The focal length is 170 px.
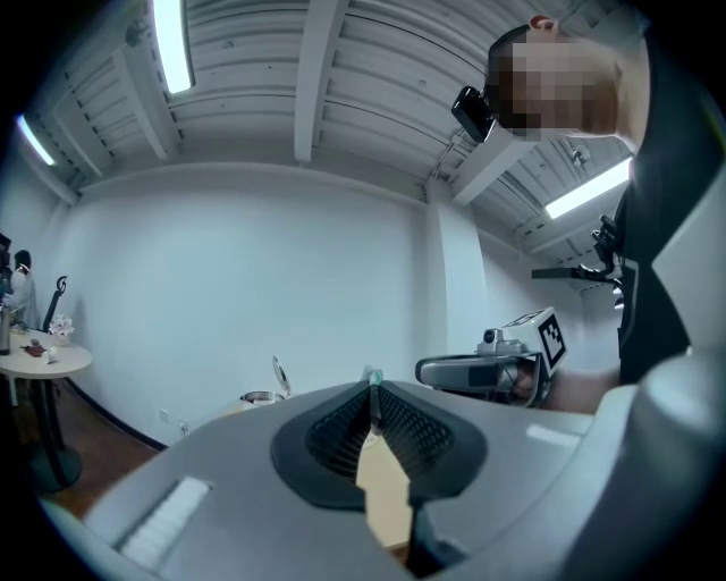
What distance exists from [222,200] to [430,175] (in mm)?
2078

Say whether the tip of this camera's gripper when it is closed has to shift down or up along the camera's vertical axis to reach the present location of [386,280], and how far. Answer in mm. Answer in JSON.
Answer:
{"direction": "up", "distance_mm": 132}

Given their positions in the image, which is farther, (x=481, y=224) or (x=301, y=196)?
(x=481, y=224)

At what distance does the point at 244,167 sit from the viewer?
1220mm

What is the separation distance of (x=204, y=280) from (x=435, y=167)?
2.35 m

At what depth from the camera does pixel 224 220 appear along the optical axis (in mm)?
1132

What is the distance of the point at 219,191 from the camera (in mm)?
1161

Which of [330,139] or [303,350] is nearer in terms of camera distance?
[303,350]

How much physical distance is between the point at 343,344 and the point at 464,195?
1.76 meters

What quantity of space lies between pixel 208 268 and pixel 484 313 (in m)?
2.26

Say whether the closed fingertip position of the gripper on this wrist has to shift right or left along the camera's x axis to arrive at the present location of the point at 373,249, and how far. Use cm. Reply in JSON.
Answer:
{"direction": "right", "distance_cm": 8.1}

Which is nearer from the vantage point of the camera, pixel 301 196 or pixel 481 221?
pixel 301 196

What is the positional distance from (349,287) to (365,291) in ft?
0.42

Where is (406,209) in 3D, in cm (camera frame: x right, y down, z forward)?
(44.5, -83.4, 163.2)

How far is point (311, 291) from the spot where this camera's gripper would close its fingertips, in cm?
116.8

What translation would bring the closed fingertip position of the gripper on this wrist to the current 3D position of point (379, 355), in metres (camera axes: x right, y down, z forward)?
(0.114, 0.441, 1.133)

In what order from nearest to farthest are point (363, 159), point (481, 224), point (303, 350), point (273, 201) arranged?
point (303, 350)
point (273, 201)
point (363, 159)
point (481, 224)

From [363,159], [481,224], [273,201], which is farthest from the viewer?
[481,224]

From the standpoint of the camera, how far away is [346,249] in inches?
53.36

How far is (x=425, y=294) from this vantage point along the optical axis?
1.47 m

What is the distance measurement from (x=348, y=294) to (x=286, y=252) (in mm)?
574

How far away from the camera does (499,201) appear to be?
169.5 cm

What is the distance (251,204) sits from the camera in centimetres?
121.6

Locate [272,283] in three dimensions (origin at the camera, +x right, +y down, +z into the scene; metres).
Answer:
(-0.651, -0.053, 1.148)

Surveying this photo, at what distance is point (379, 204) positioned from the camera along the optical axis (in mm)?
1546

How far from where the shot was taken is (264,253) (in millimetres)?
1173

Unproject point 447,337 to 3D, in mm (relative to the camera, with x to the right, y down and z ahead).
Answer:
(606, 340, 1137)
